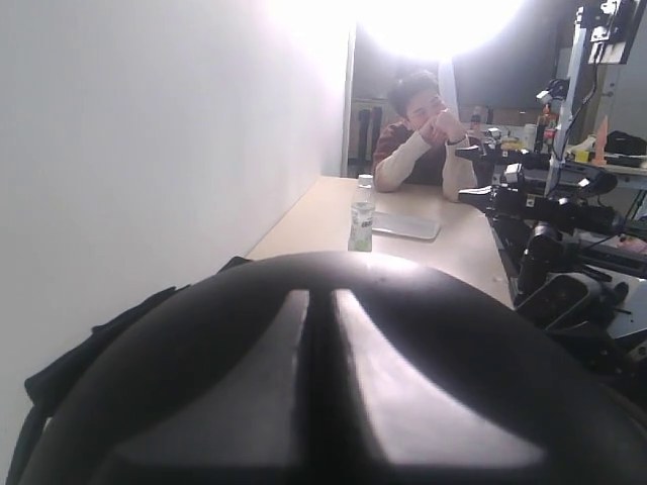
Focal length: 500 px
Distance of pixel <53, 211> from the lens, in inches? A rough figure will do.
23 in
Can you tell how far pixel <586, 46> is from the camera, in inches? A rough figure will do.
54 in
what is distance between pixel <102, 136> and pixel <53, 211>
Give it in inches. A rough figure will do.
5 in
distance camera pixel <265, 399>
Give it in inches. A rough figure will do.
3 in
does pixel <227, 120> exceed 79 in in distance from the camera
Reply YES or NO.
NO
